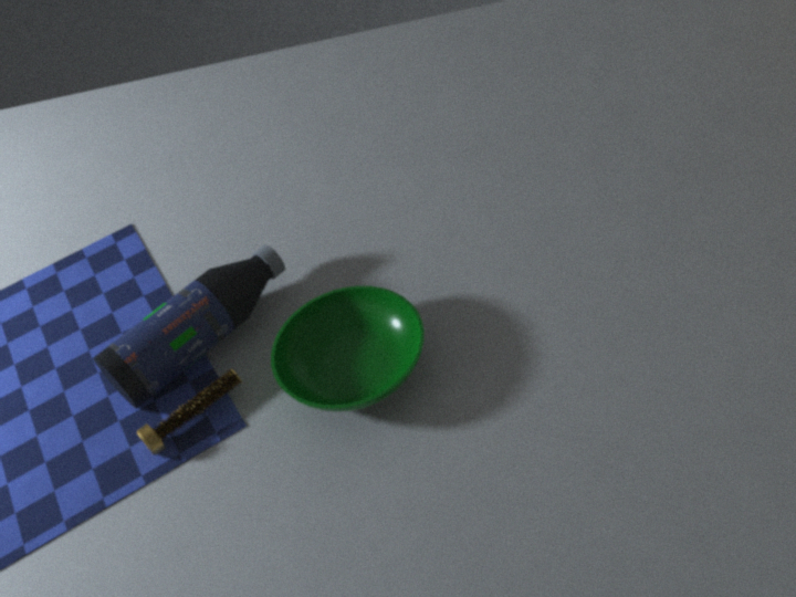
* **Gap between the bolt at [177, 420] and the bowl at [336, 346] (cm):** 3.5
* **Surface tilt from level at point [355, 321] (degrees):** 35
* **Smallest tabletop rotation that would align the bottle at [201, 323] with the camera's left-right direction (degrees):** 45
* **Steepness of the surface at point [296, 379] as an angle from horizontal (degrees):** 43
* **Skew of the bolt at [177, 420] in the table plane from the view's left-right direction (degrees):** 41
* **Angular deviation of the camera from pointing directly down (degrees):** 44
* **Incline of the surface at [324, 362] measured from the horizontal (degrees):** 1
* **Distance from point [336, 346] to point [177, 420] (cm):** 14.2
